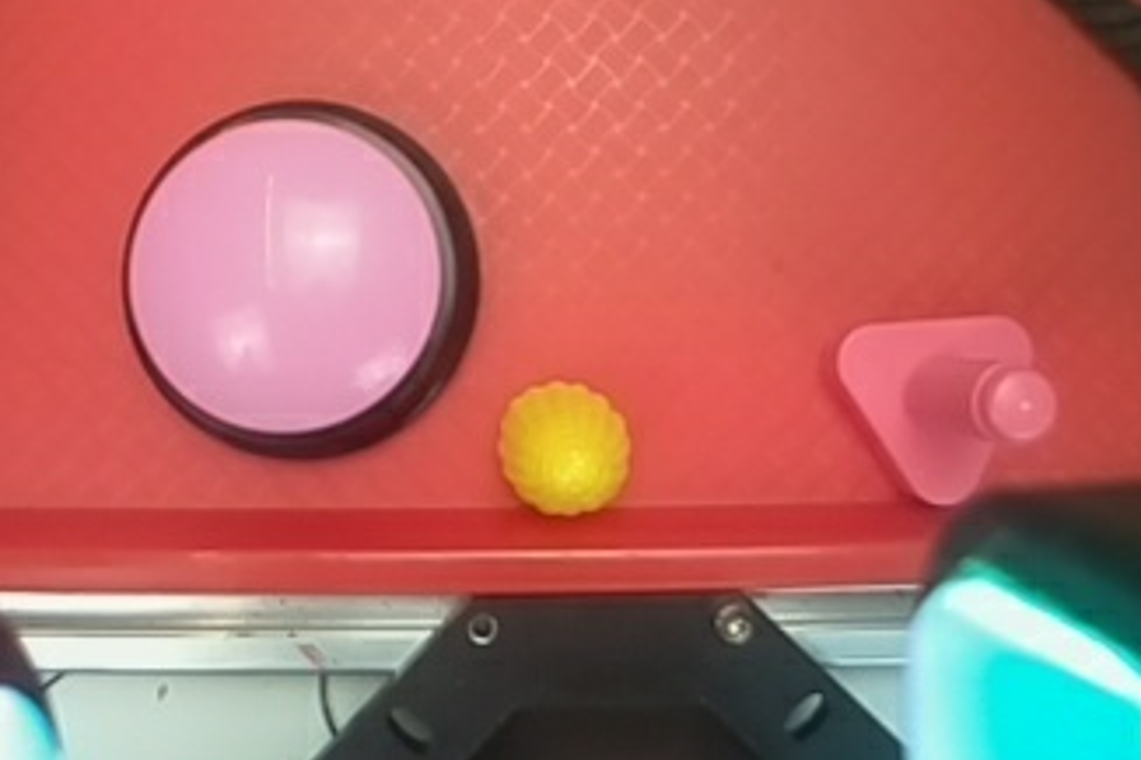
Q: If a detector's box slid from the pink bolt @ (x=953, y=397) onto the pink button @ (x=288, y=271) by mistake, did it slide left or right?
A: left
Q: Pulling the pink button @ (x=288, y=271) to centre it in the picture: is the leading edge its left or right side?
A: right
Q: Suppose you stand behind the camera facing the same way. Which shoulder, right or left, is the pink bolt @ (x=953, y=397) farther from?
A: left
